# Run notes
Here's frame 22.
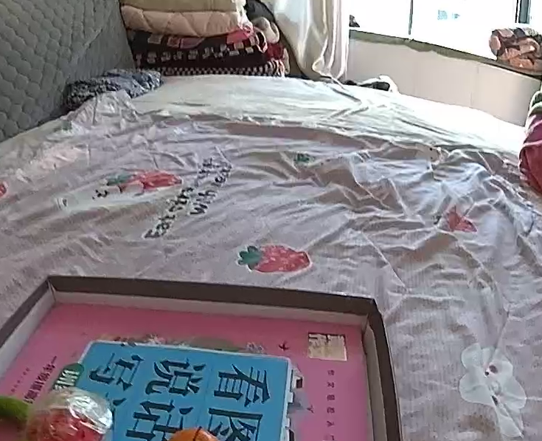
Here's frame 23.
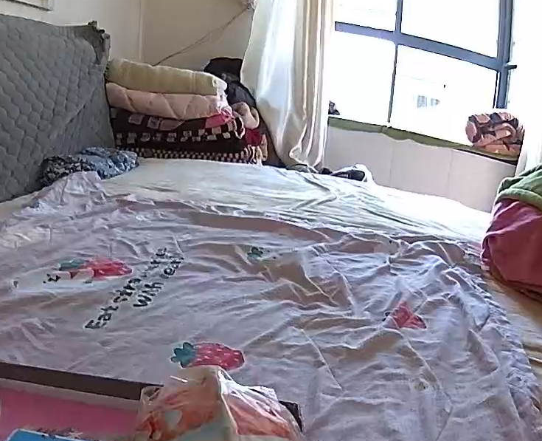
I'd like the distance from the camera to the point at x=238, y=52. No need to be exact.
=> 268 centimetres, roughly.
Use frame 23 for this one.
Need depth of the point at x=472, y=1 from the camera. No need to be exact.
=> The depth is 310 centimetres.
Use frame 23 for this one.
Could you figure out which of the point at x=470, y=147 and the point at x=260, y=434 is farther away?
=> the point at x=470, y=147
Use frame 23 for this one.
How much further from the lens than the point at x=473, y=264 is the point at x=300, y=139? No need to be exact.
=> Something like 179 centimetres.
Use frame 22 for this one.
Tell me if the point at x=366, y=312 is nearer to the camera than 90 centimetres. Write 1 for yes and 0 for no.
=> 1
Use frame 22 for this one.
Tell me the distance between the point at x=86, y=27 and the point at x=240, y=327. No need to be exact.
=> Approximately 145 centimetres.
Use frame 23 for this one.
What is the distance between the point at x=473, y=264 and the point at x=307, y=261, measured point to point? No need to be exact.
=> They're about 37 centimetres apart.
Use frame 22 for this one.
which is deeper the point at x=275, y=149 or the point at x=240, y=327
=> The point at x=275, y=149 is deeper.
